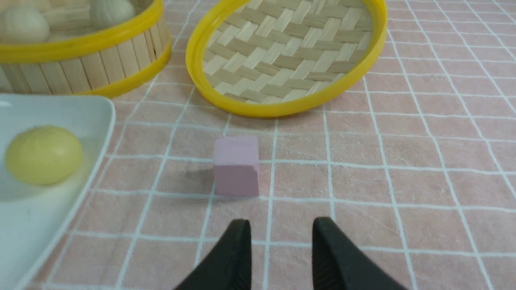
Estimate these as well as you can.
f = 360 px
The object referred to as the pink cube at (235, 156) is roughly 48 millimeters long.
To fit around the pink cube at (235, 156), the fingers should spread 34 millimeters.
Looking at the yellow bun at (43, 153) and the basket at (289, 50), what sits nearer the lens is the yellow bun.
